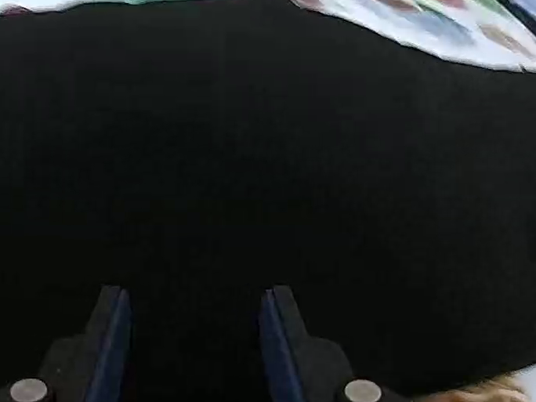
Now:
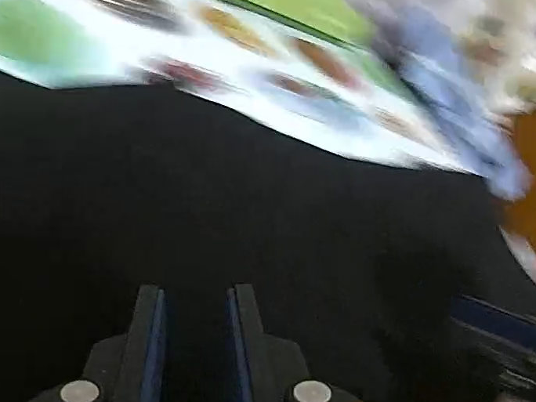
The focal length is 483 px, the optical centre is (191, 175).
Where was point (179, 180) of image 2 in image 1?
[299, 83]
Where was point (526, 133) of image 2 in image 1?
out of view
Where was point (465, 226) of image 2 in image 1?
out of view
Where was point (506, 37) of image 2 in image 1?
out of view
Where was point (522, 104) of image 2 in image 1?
out of view
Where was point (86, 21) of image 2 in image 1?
out of view
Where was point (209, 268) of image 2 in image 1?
[338, 160]
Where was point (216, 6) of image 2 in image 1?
out of view
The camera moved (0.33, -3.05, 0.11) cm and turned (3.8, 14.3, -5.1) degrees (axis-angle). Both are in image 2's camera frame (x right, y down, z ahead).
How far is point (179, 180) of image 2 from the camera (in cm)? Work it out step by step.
Match in image 1: (299, 83)
Lens distortion: small
Without the rotation = (299, 83) rotated by (-3.8, -14.3, 5.1) degrees = (182, 122)
Disparity in y = 122 - 180 = -58 px
Pixels from centre = 122 - 175 = -53 px
Depth = (focal length × move down - pixels from centre × move ahead) / disparity = (483 × (-3.05) - (-53) × 0.11) / (-58) = (-1473.15 - (-5.83)) / (-58) = -1467.32 / (-58) = 25.3 cm
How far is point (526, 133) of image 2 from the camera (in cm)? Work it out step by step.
Match in image 1: out of view, so can't triangulate
Estimated depth ≈ 90.8 cm
